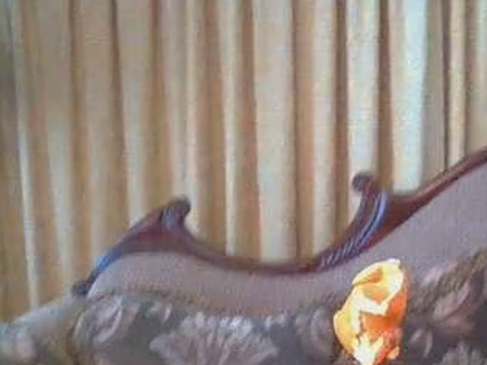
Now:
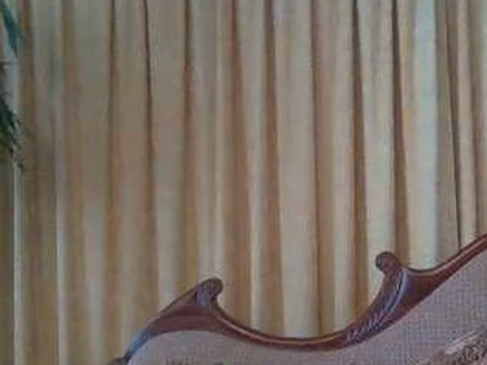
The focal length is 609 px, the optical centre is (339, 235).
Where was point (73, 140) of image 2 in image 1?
[33, 45]
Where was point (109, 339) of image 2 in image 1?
[80, 259]
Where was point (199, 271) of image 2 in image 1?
[172, 188]
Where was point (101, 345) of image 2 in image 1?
[72, 265]
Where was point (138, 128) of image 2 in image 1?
[103, 32]
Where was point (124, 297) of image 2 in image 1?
[94, 215]
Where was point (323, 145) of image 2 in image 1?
[302, 54]
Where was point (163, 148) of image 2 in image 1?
[130, 55]
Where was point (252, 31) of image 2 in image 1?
out of view
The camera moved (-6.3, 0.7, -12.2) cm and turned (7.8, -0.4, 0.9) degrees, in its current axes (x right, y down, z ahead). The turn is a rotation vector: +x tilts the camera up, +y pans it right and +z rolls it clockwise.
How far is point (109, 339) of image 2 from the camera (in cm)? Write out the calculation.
Match in image 1: (80, 259)
Lens distortion: small
With the camera's turn undone = (80, 259) rotated by (-7.8, 0.4, -0.9) degrees = (82, 347)
Parallax in x = 82 - 109 = -27 px
Pixels from centre = 82 - 339 = -257 px
Depth = (focal length × move right - pixels from centre × move ahead) / parallax = (609 × (-6.3) - (-257) × (-12.2)) / (-27) = (-3836.7 - 3135.4) / (-27) = -6972.1 / (-27) = 258.2 cm
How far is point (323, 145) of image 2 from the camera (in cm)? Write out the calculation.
Match in image 1: (302, 54)
Lens distortion: small
With the camera's turn undone = (302, 54) rotated by (-7.8, 0.4, -0.9) degrees = (305, 142)
Parallax in x = 305 - 323 = -18 px
Pixels from centre = 305 - 339 = -34 px
Depth = (focal length × move right - pixels from centre × move ahead) / parallax = (609 × (-6.3) - (-34) × (-12.2)) / (-18) = (-3836.7 - 414.8) / (-18) = -4251.5 / (-18) = 236.2 cm
